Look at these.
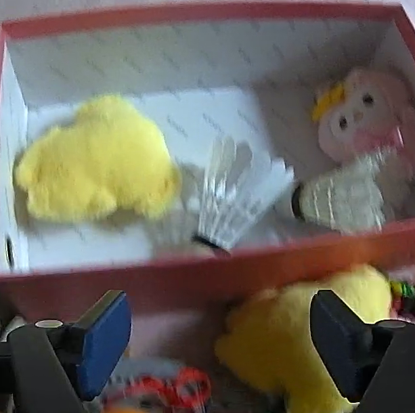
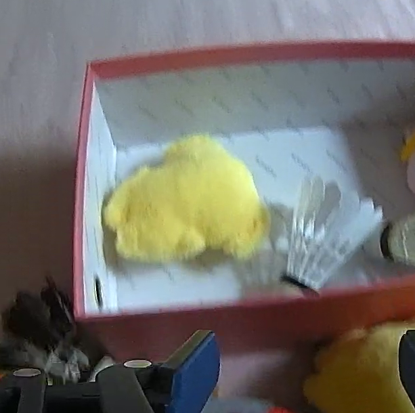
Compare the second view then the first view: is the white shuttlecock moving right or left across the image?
left
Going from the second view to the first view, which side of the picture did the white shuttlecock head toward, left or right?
left
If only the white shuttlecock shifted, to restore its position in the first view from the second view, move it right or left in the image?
left
